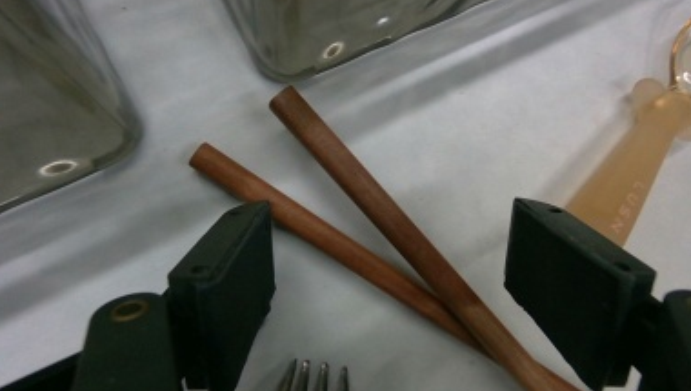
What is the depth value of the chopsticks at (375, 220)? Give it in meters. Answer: 0.108 m
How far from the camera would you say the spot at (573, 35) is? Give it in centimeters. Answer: 13.9 cm
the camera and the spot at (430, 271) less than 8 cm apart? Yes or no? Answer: No
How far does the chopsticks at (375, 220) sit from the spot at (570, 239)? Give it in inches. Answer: 1.9 in
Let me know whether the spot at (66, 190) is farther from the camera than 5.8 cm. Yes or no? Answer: Yes
